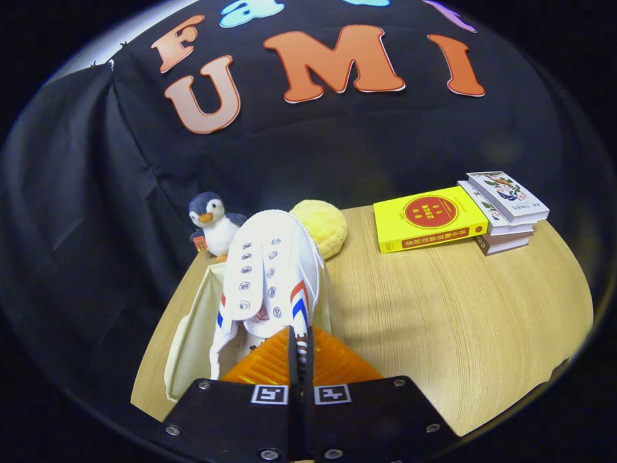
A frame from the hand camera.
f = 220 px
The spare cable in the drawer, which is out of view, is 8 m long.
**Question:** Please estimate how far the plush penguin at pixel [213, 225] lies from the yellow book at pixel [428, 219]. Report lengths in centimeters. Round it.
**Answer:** 54 cm

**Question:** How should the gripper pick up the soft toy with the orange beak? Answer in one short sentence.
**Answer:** Close gently around its body, since it is soft and squashes easily.

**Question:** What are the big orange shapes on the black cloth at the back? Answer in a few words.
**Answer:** Cut-out letters

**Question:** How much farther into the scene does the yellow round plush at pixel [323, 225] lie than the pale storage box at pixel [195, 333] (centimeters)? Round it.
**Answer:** 21 cm

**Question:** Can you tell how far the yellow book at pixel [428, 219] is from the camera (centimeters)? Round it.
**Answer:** 45 cm

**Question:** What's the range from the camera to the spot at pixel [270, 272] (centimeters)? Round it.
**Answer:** 16 cm

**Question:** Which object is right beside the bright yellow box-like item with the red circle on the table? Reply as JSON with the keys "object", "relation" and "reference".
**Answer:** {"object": "stack of books", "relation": "next to", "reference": "bright yellow item with the red circle"}

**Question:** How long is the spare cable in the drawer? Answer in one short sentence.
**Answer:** The spare cable is 8 m long.

